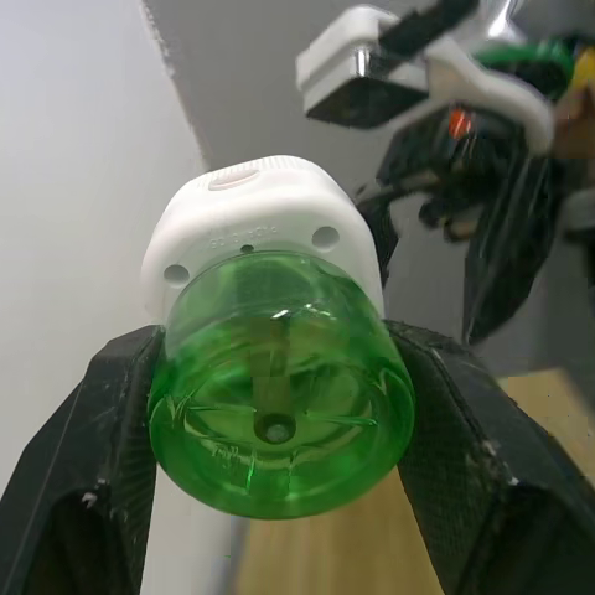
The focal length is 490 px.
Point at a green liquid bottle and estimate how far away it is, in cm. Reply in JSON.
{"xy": [282, 405], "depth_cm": 8.1}
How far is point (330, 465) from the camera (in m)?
0.085
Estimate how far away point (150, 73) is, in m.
0.606
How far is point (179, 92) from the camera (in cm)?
63.2
